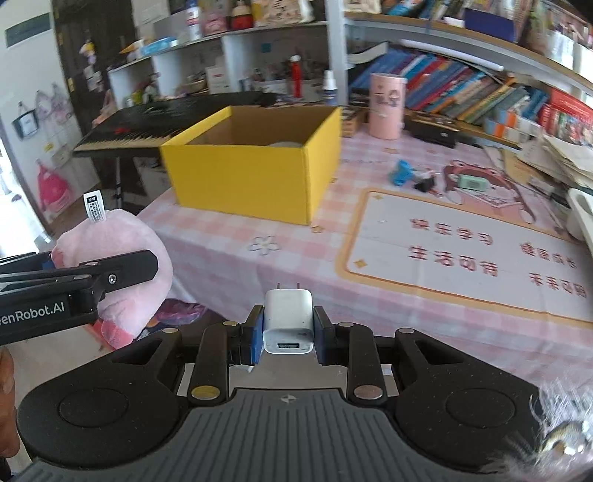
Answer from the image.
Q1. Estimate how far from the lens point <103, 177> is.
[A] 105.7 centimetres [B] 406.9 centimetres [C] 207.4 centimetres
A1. [C] 207.4 centimetres

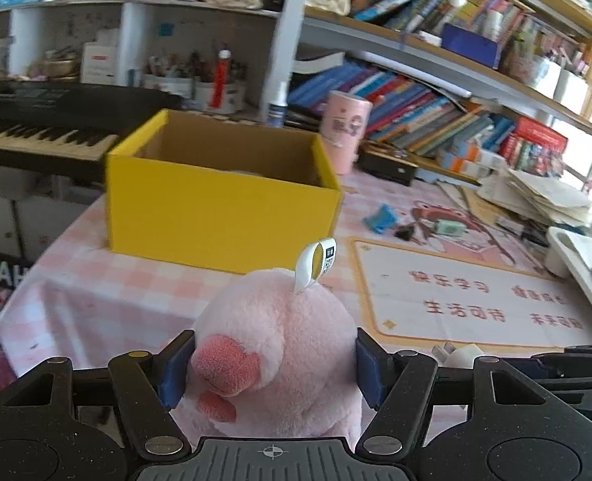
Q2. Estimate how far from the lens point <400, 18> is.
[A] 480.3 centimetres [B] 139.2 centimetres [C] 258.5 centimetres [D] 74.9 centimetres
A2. [D] 74.9 centimetres

